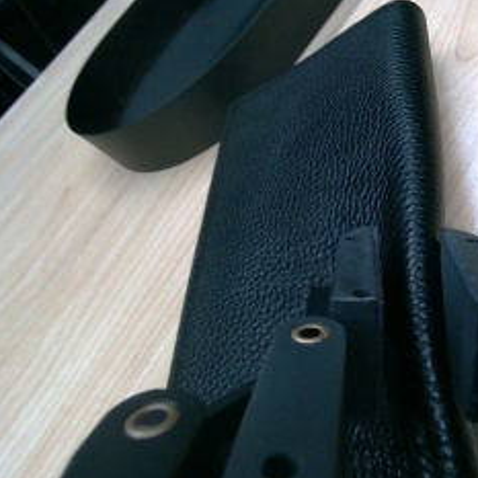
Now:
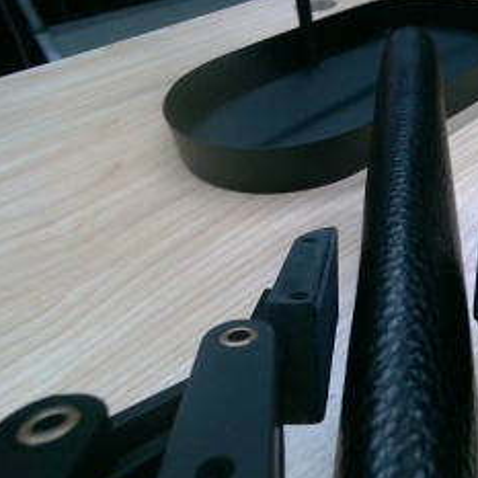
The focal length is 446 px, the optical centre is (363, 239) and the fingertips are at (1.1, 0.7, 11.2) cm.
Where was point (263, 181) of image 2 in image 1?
[190, 138]
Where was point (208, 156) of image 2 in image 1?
[134, 140]
